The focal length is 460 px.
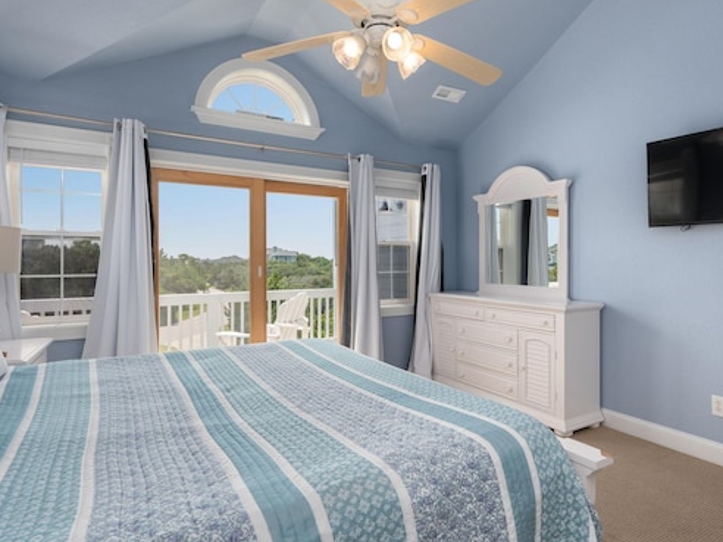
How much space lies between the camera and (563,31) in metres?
3.47

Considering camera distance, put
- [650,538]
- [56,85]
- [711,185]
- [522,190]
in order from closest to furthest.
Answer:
[650,538], [711,185], [56,85], [522,190]

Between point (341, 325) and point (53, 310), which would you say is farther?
point (341, 325)

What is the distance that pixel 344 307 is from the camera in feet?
13.5

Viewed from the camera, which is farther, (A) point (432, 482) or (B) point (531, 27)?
(B) point (531, 27)

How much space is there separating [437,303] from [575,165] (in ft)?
5.60

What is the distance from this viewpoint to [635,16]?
298cm

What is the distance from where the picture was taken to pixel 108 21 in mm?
2707

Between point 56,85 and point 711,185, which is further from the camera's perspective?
point 56,85

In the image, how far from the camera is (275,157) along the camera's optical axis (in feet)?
12.7

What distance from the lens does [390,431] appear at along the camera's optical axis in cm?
130

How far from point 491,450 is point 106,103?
11.1 feet

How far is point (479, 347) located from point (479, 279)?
0.78 m

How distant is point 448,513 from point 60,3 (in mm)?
3050

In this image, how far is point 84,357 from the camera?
3.18 m

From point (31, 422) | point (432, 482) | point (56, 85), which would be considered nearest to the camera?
point (432, 482)

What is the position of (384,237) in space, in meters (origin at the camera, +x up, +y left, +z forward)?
(0.33, -0.23, 4.49)

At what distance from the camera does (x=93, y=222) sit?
3.39m

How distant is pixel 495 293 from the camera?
161 inches

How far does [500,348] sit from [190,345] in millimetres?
2534

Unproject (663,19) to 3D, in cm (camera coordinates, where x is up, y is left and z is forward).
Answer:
(165, -198, 282)

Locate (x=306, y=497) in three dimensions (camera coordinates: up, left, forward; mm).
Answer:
(-480, 114, 991)

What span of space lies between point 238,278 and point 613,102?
3.21 metres
